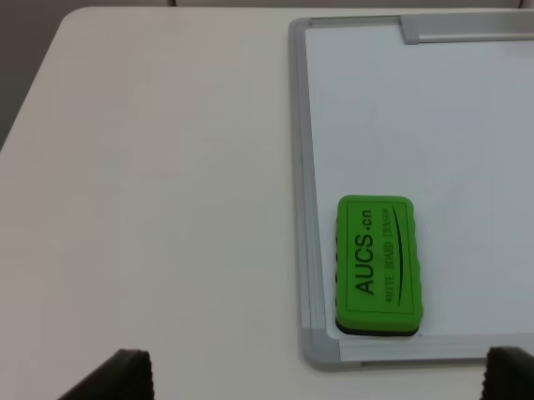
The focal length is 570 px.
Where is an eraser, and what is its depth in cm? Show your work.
Pixel: (377, 265)
Edge pixels: (336, 265), (419, 265)
Size in pixels = 419 − 336 = 83 px
True size ≈ 5.8 cm
Depth = focal length × true size ÷ size in pixels = 570 × 5.8 ÷ 83 = 39.8 cm
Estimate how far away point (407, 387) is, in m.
0.378
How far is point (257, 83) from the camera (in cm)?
56.5
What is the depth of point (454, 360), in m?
0.390
